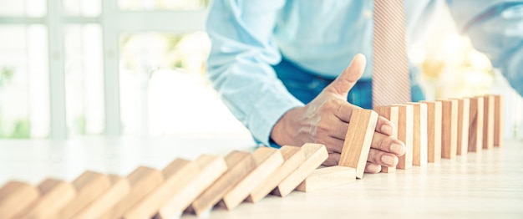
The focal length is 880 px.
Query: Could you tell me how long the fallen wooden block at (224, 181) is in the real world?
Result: 72 mm
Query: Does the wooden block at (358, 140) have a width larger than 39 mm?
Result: No
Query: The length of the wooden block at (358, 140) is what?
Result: 72 mm
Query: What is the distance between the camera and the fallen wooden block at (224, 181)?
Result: 782 mm
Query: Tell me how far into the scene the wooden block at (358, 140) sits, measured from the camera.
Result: 937 mm
